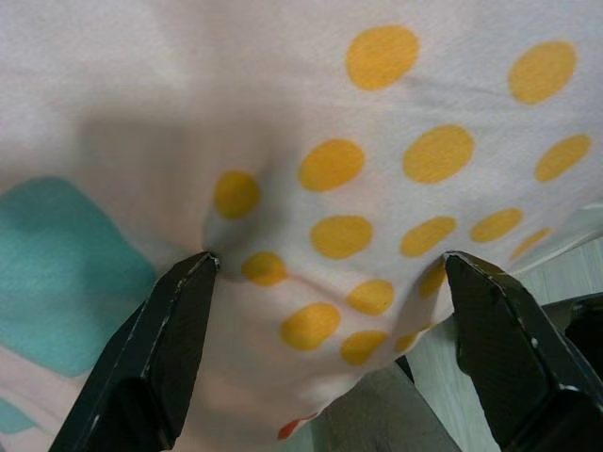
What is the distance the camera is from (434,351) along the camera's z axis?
66.5cm

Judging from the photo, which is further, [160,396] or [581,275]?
[581,275]

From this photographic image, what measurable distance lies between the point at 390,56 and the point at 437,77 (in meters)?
0.011

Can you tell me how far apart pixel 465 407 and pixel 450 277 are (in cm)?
67.9

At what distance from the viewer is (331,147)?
8.3 cm

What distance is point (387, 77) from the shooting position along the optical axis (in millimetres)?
79

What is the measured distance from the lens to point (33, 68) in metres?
0.071

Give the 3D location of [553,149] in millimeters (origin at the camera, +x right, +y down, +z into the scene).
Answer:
(61, -19, 94)

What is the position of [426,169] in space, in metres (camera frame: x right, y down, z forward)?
(0.028, -0.013, 0.090)

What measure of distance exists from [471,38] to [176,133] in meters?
0.062

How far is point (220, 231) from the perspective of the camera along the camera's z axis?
0.324 ft

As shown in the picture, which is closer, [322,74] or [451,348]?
[322,74]

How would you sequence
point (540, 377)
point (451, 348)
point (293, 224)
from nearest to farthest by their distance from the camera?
point (540, 377), point (293, 224), point (451, 348)

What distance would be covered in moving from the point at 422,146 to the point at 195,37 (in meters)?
0.052

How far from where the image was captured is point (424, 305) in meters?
0.123

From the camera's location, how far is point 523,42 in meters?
0.077

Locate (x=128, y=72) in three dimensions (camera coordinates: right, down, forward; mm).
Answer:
(-33, -29, 72)

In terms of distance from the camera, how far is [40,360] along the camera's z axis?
10.1 cm

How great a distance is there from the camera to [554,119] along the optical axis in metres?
0.089

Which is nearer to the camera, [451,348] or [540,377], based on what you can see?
[540,377]

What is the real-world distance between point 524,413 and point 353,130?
0.065 m

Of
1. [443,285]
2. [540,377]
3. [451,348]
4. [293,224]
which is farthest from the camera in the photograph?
[451,348]

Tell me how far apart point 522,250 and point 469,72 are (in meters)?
0.068
